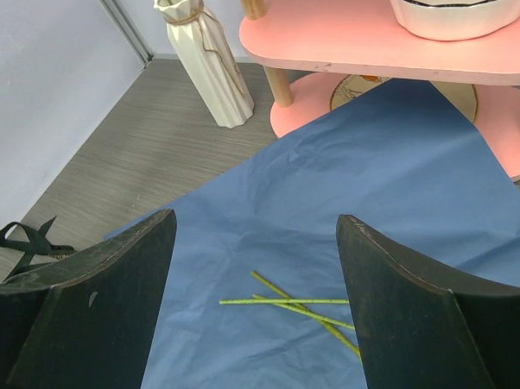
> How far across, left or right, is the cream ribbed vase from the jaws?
Left 0.090 m
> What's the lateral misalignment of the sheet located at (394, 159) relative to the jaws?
Right 0.175 m
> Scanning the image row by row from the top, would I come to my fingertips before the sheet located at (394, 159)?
No
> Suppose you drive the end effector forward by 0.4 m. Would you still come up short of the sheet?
No
